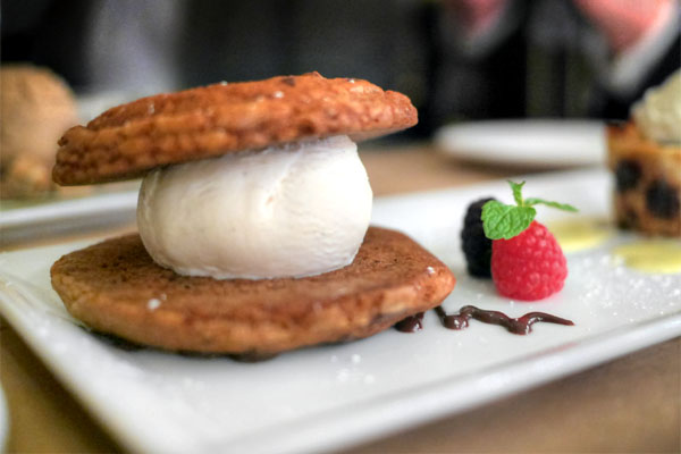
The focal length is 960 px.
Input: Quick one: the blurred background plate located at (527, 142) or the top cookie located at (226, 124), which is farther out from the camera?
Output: The blurred background plate.
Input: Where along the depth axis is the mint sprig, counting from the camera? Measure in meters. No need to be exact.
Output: 0.29 m.
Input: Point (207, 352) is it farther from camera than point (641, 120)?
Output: No.
